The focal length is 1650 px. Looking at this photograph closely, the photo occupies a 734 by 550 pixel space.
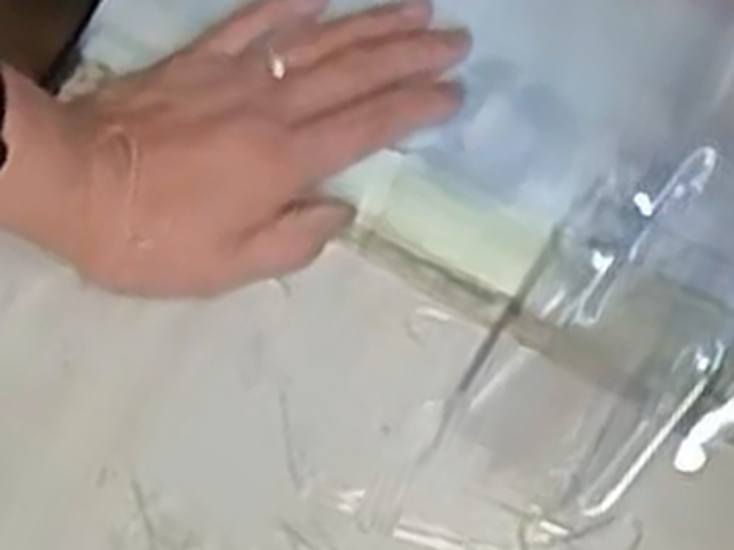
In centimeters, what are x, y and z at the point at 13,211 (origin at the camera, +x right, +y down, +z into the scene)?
(-12.0, -2.2, 56.1)

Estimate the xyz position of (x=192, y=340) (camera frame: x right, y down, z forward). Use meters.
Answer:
(-0.062, 0.023, 0.591)

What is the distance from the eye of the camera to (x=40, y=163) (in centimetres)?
55.3

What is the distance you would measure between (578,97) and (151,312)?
175 millimetres

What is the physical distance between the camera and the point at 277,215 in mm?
580

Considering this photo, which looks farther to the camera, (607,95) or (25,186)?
(607,95)

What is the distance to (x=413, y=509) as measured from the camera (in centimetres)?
57.8

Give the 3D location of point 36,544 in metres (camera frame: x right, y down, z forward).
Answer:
(-0.114, 0.093, 0.575)

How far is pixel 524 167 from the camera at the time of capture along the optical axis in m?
0.60

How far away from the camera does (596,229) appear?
1.998ft

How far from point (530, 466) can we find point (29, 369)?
180mm

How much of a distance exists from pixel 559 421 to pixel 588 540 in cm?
4.3

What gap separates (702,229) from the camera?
1.994 ft

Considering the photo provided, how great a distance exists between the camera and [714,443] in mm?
583

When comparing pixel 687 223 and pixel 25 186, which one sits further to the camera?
pixel 687 223

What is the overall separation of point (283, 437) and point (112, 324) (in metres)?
0.07

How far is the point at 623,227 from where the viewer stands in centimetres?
61.1

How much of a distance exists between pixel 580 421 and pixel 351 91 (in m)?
0.14

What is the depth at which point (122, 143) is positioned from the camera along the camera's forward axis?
562 millimetres

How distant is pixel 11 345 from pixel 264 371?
0.09m
